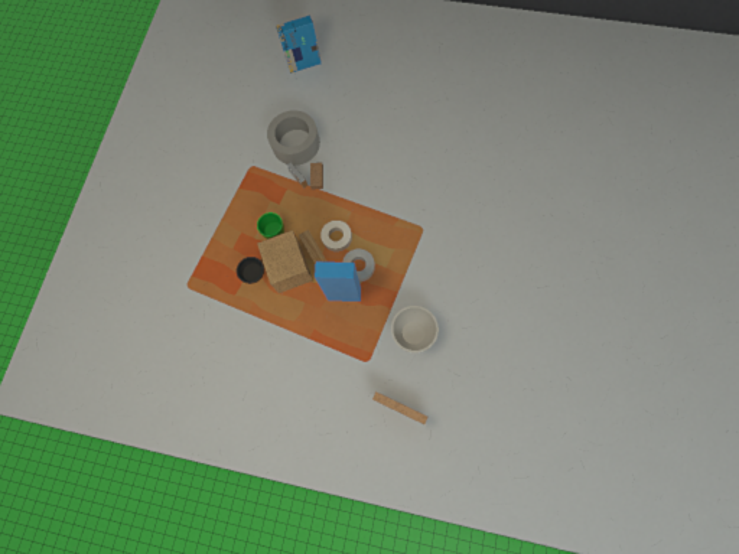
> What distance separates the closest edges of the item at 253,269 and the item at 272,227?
roughly 0.046 metres
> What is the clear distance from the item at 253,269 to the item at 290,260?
roughly 0.009 metres
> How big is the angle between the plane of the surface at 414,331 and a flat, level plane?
roughly 1 deg
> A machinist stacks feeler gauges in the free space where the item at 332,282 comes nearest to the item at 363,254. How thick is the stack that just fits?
roughly 0.014 metres
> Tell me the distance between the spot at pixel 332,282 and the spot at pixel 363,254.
roughly 0.162 metres
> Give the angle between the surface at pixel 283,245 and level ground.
roughly 0 deg
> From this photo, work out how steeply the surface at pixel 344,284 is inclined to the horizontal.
roughly 89 deg
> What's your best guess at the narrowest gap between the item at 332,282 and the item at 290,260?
roughly 0.037 metres
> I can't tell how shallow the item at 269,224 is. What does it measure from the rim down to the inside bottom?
roughly 0.037 metres
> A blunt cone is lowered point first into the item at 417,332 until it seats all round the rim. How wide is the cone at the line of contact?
roughly 0.082 metres
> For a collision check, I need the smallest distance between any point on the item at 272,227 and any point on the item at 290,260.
roughly 0.018 metres
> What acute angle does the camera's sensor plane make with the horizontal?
roughly 17 deg
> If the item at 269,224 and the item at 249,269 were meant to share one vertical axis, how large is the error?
roughly 0.101 metres
